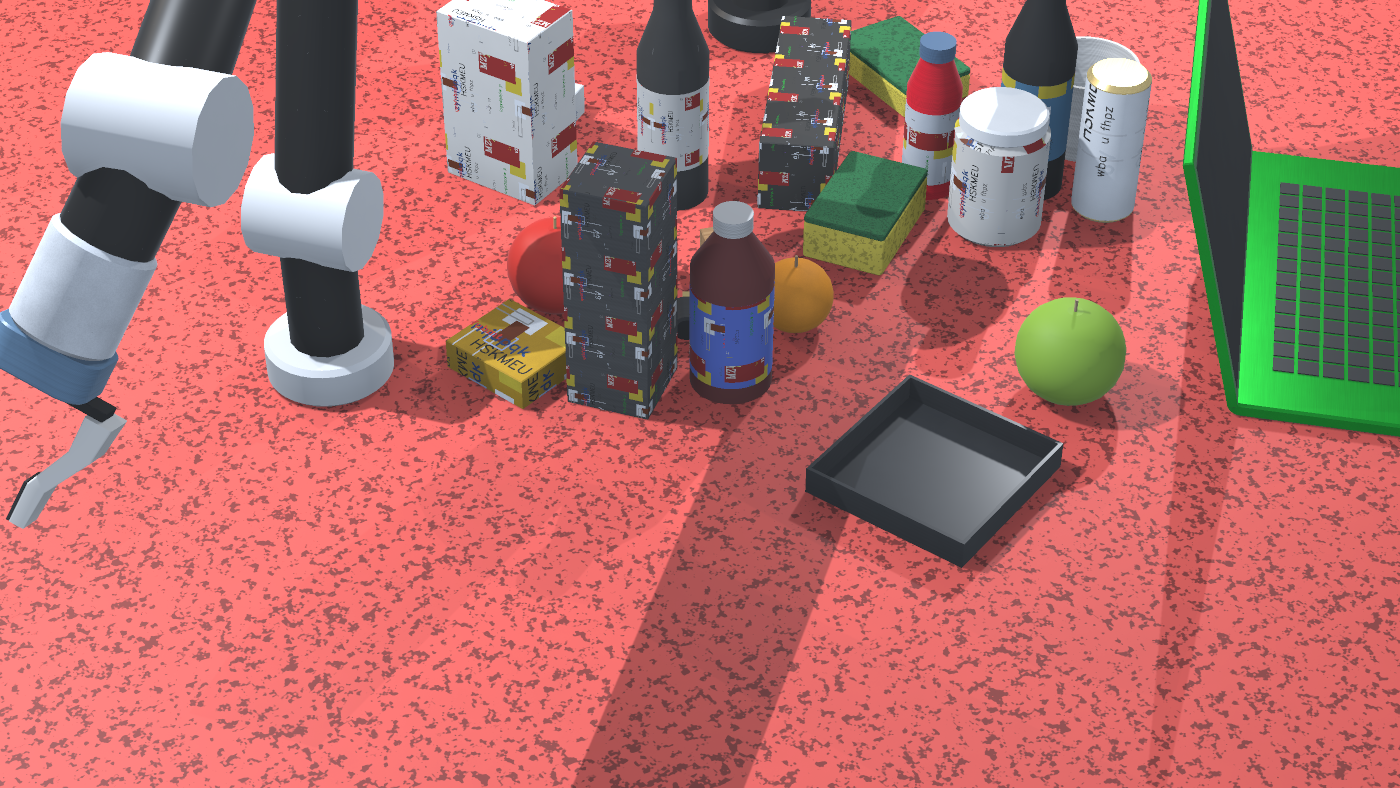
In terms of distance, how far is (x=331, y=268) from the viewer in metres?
1.797

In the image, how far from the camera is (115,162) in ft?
4.393

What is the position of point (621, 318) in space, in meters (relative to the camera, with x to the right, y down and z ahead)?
(-0.058, -0.056, 1.790)

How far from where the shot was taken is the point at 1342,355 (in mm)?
1888

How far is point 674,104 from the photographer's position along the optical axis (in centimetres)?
199.3

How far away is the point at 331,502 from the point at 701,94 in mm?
482

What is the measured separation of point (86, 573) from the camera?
171.0cm

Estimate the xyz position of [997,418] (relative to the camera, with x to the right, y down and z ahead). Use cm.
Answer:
(22.2, 1.8, 181.4)

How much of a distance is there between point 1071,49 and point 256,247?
68.6cm

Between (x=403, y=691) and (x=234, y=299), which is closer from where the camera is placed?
(x=403, y=691)

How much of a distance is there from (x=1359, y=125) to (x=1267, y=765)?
795mm

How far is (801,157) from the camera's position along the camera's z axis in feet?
6.643

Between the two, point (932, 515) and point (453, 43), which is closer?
point (932, 515)

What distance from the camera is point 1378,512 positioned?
1766mm

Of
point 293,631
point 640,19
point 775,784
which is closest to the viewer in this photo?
point 775,784

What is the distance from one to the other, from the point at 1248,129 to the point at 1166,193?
0.302ft

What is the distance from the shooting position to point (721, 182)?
2.093 metres
